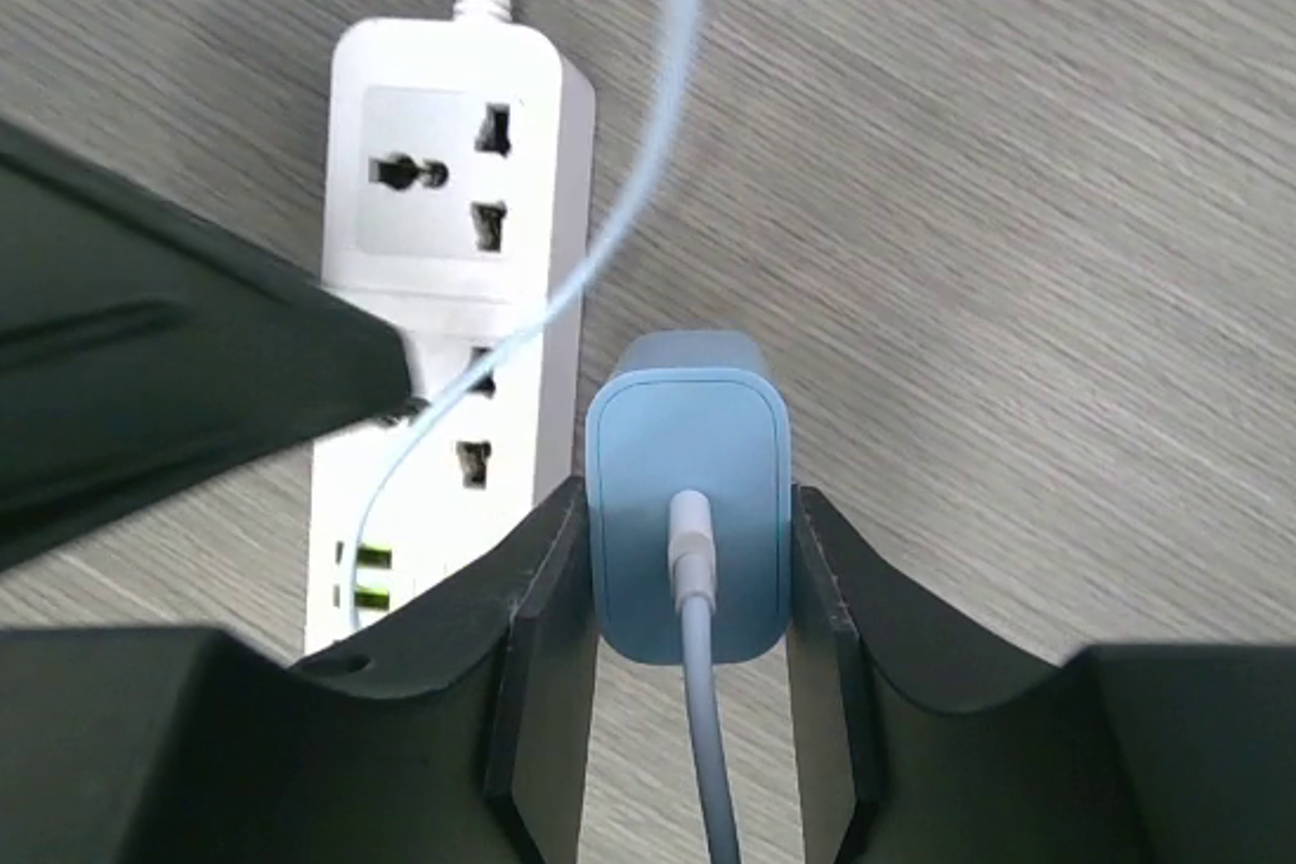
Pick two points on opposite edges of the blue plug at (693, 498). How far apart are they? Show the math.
Actual size ≈ 2.7 cm
Opposite edges: (588, 498), (789, 498)
Size in pixels = 789 - 588 = 201 px
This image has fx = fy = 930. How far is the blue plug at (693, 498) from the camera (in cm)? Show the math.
Depth = focal length × actual size / size in pixels = 930 × 2.7 / 201 = 12.5 cm
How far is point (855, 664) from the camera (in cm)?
8.3
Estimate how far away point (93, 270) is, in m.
0.115
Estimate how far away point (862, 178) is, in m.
0.213
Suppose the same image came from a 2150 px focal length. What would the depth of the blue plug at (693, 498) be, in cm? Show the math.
Depth = focal length × actual size / size in pixels = 2150 × 2.7 / 201 = 28.9 cm
